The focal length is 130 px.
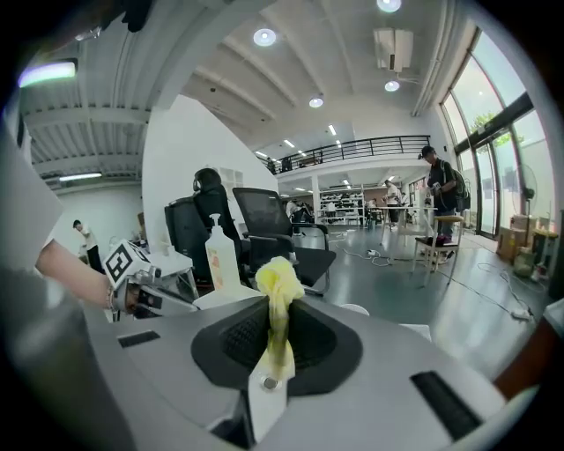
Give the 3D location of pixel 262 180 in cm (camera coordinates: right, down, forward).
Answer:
(-58.4, -150.3, 379.8)

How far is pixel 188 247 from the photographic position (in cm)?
126.9

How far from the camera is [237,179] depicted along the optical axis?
118.31 inches

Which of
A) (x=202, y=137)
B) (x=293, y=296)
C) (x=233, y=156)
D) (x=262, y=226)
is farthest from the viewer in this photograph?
(x=233, y=156)

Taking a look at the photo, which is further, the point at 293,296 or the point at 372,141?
the point at 372,141

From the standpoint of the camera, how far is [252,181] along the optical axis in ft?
11.281

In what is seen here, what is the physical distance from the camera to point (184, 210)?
123.0cm

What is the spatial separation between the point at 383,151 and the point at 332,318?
633.8 centimetres

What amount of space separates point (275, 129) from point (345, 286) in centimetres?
669.4

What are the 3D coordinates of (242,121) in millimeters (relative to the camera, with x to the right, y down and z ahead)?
(-1789, -4992, 4977)

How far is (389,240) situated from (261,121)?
6.849 meters

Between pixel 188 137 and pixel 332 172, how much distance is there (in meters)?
5.004

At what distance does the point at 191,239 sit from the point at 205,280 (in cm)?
47.6

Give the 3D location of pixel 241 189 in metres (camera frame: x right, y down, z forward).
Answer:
(-0.298, -0.297, 0.927)

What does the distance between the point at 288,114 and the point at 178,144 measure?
5229 millimetres

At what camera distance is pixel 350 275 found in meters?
1.441

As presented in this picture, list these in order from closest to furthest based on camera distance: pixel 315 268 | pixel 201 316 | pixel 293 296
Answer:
pixel 201 316
pixel 293 296
pixel 315 268

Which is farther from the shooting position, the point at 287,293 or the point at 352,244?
the point at 352,244

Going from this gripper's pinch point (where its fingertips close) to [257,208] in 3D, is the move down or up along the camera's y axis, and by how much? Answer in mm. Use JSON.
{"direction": "up", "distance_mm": 216}

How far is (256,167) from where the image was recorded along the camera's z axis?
362.2 cm

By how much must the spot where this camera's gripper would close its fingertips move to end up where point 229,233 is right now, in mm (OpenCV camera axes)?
(-394, -26, 875)

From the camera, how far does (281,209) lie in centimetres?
116.0

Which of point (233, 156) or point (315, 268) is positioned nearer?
point (315, 268)

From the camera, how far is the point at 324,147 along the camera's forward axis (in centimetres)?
506.4

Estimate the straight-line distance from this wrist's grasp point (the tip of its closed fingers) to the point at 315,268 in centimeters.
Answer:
67.5

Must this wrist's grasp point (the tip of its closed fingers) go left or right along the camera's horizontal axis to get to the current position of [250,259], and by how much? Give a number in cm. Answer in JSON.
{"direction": "left", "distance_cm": 20.2}

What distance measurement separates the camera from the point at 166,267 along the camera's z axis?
711mm
